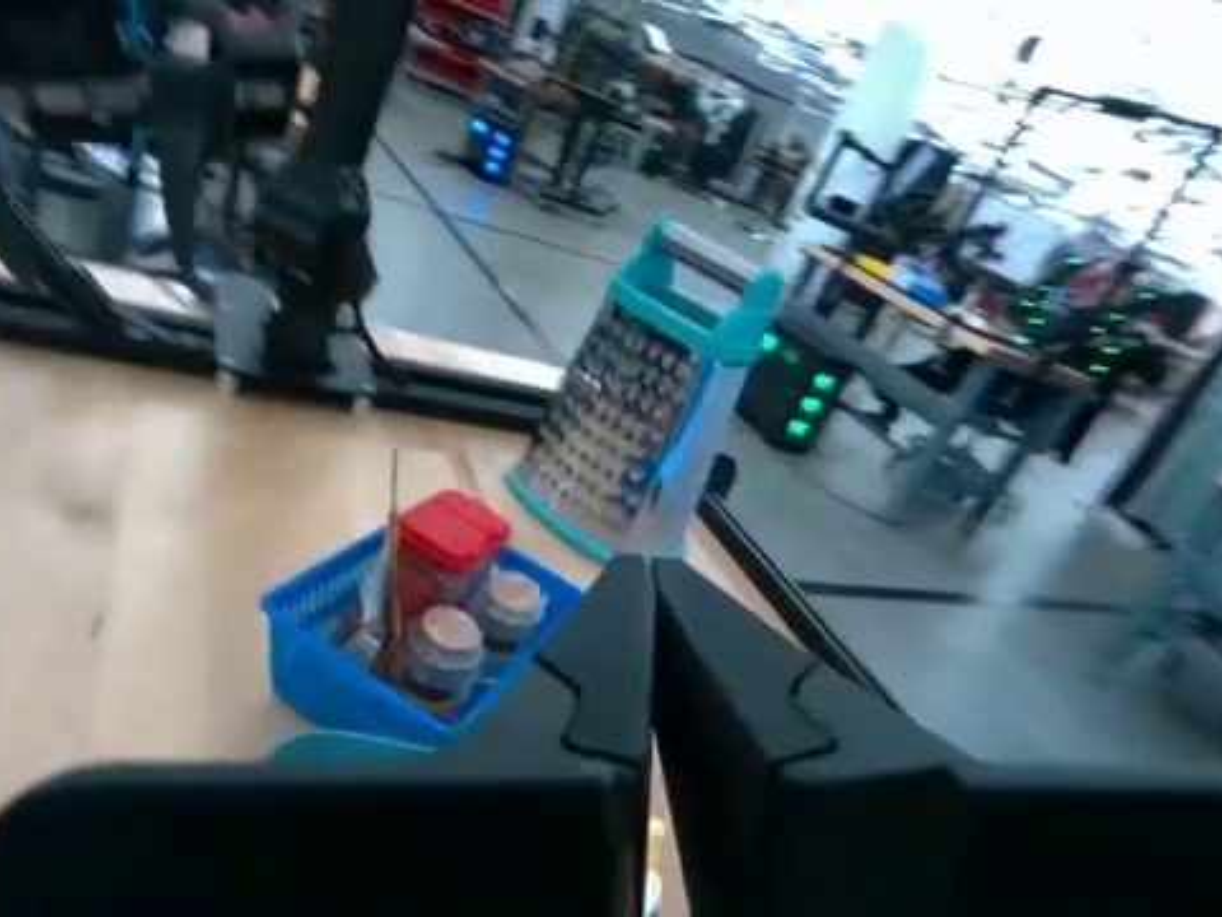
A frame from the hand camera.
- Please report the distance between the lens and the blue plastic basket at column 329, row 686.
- Approximately 14.9 in
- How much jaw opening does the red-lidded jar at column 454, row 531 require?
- Approximately 2.0 in
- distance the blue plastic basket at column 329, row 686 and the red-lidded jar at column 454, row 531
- Approximately 4.0 in
